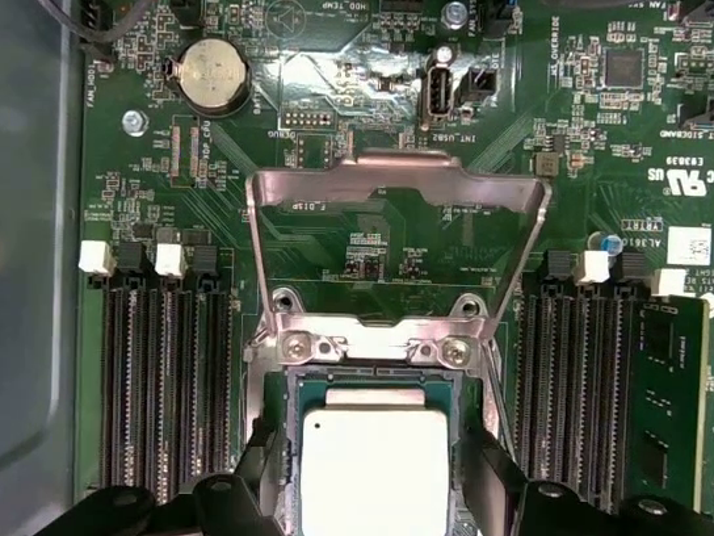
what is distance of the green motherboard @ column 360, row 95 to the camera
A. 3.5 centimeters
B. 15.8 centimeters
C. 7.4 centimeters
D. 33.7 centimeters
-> B
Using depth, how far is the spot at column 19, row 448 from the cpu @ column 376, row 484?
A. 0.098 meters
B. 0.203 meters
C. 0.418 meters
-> A
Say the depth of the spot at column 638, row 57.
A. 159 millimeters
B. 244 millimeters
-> A
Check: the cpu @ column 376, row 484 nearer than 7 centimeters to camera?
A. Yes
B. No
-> B
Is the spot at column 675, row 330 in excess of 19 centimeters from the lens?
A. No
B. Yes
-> A
